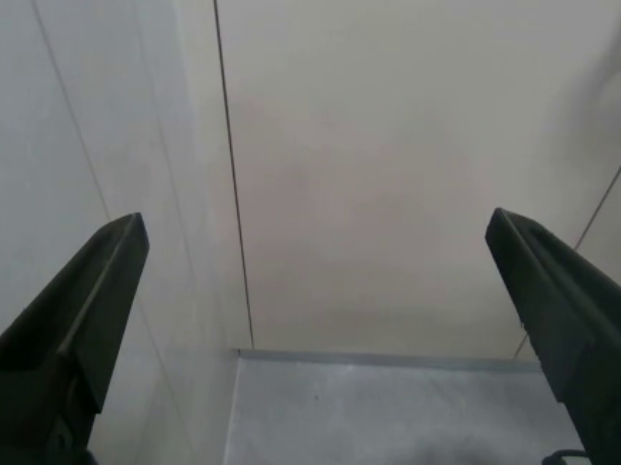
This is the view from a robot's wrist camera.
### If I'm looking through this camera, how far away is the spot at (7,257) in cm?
17.5

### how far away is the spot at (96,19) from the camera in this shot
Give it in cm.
24.9

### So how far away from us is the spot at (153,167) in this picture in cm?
34.6

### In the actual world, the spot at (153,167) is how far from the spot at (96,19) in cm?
11.8

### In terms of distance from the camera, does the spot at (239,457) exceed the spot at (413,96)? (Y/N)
Y

